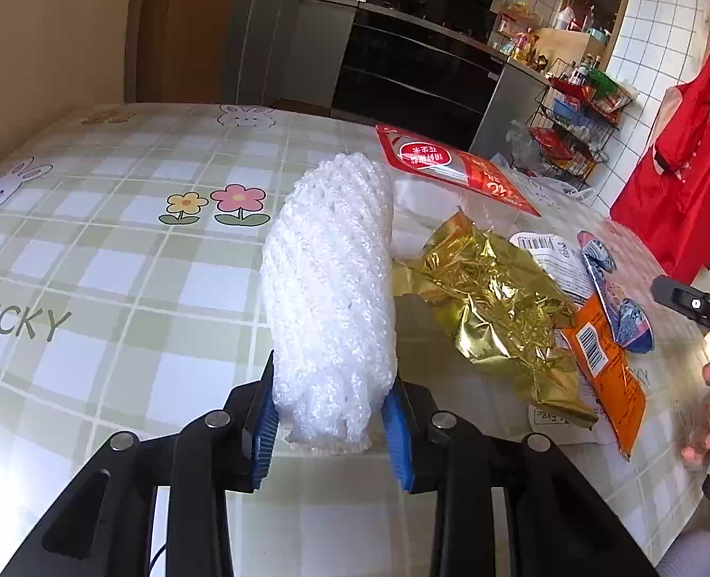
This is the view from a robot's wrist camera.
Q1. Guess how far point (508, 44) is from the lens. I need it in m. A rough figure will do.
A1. About 1.57 m.

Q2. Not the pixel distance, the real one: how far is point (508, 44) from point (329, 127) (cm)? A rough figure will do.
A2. They're about 217 cm apart.

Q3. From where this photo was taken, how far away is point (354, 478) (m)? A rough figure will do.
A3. Somewhere near 0.12 m.

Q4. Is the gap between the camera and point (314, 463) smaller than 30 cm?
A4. Yep.

